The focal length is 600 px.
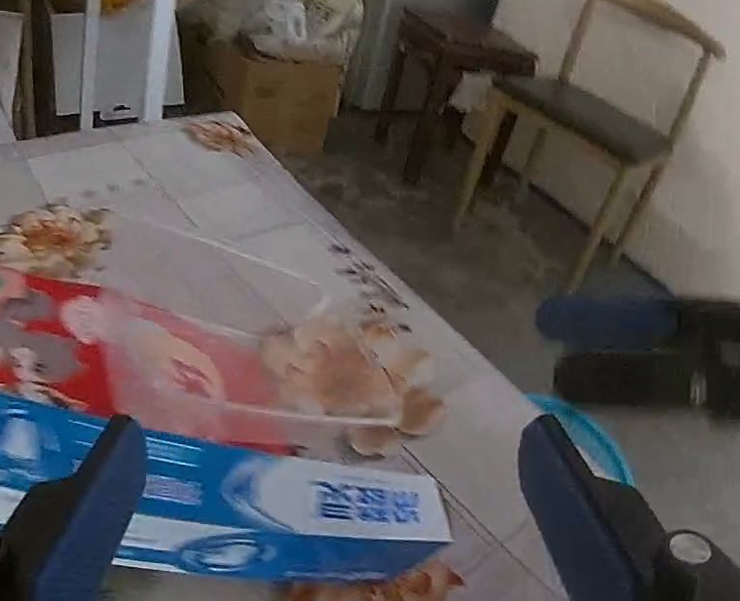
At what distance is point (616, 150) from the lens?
45.44 inches

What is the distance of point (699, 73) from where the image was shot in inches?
48.96

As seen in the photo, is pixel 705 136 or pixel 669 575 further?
pixel 705 136

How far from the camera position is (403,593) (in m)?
0.267

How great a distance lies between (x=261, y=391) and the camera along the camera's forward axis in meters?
0.333

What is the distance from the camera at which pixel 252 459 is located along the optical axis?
210 mm

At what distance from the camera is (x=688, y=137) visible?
4.697ft

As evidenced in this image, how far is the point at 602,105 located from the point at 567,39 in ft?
1.322

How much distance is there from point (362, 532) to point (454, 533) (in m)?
0.096

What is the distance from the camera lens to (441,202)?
5.368ft

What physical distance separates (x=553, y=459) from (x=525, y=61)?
1599 mm

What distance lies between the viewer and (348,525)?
8.66 inches

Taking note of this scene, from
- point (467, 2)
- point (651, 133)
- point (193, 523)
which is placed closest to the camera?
point (193, 523)

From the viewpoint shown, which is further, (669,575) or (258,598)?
(258,598)

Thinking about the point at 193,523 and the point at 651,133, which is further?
the point at 651,133

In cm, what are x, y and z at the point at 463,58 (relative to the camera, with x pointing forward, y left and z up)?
(143.8, -24.8, 61.3)

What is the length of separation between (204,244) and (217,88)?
127.3cm

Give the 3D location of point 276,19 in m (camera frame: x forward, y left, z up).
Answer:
(1.432, 0.237, 0.730)

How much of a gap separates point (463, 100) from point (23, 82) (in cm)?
112.3

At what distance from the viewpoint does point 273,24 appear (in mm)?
1440

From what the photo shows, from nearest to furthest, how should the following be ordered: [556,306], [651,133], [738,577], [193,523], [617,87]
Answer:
1. [738,577]
2. [193,523]
3. [556,306]
4. [651,133]
5. [617,87]

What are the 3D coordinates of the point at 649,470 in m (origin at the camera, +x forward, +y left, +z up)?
(1.027, -0.537, -0.326)

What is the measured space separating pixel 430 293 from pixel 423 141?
19.81 inches
